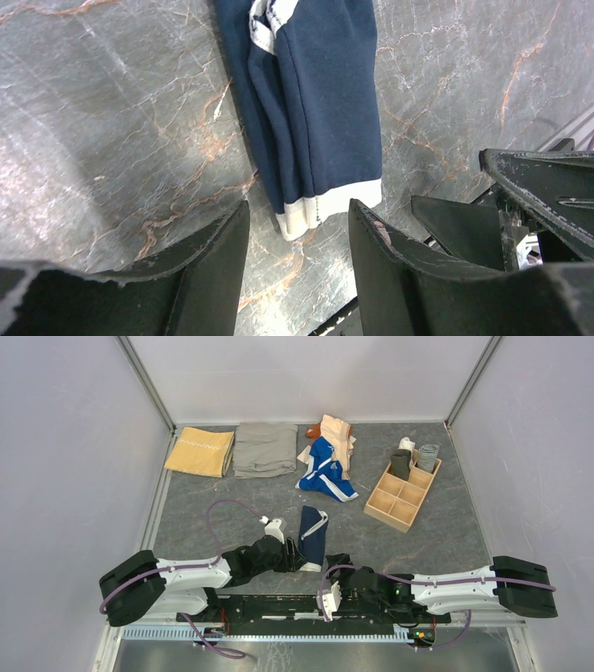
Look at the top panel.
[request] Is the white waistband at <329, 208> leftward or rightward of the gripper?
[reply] Right.
